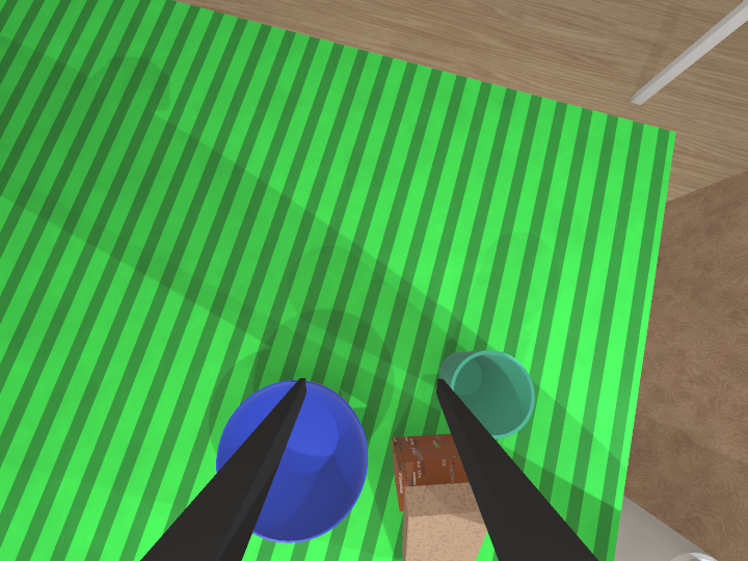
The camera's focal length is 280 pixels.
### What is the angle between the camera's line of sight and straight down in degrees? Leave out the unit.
8

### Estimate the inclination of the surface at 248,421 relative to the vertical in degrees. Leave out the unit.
34

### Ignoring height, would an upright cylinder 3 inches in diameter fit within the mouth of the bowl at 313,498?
yes

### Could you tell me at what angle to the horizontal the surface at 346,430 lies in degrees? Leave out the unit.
48

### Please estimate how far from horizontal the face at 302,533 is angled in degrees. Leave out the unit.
75

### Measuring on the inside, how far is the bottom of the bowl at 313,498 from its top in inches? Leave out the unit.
2

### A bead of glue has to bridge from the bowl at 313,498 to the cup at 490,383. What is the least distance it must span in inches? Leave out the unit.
3

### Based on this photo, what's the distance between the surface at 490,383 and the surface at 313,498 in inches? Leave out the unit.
9

